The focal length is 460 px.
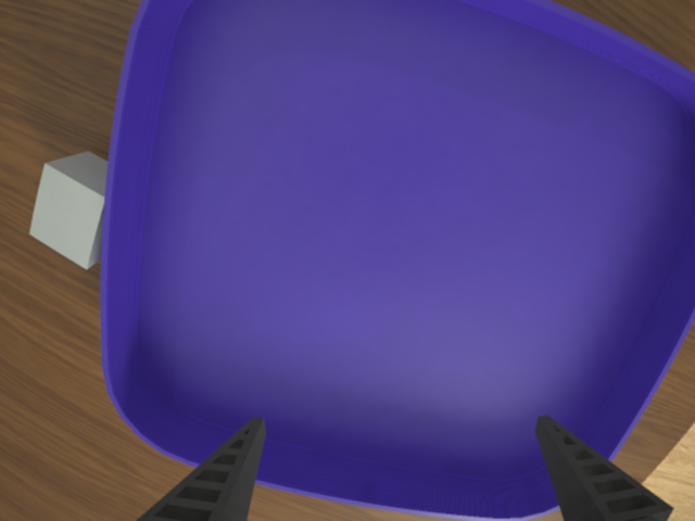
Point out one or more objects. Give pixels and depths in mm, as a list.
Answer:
- block (72, 207): 181 mm
- tray (404, 240): 214 mm

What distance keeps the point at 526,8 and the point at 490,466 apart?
0.840 ft

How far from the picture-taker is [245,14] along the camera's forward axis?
182mm

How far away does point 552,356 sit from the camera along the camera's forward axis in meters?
0.232

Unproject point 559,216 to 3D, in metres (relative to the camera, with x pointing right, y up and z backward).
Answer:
(0.102, 0.021, -0.205)

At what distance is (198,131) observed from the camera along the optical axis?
0.661 feet

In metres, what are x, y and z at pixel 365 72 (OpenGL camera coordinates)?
(0.007, 0.082, -0.189)

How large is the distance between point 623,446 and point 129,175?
33.9 centimetres

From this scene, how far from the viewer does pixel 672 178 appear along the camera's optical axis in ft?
0.635

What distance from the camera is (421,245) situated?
0.704 ft

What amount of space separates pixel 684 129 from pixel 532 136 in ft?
0.290

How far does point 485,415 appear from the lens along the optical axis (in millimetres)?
247

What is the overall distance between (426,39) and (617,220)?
0.129 metres

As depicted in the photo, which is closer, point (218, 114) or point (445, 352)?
point (218, 114)

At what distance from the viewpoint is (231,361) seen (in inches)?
9.58

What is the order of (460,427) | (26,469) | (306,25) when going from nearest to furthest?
(306,25) < (460,427) < (26,469)

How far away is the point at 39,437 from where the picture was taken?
288 mm

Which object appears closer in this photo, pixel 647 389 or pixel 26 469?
pixel 647 389
